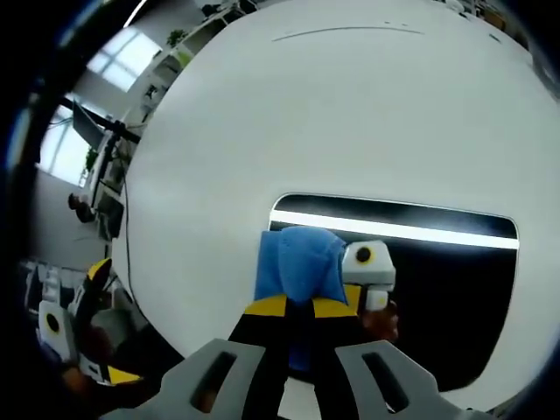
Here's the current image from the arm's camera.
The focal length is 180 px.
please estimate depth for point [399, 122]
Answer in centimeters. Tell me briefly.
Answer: Maybe 13.3 cm.
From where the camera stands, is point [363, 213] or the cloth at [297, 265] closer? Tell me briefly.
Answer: The cloth at [297, 265], I think.
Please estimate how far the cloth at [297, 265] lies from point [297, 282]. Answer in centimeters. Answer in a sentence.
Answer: It comes to 1.0 cm.
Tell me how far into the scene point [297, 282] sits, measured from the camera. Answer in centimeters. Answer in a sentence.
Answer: It's about 10.0 cm away.
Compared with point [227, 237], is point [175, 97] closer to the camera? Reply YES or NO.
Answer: NO
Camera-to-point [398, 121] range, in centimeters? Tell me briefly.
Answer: Looks like 13.4 cm.
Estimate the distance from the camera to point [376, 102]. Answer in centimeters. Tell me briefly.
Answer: Approximately 14.6 cm.
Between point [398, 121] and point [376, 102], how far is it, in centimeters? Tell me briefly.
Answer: Around 3.1 cm, point to point.
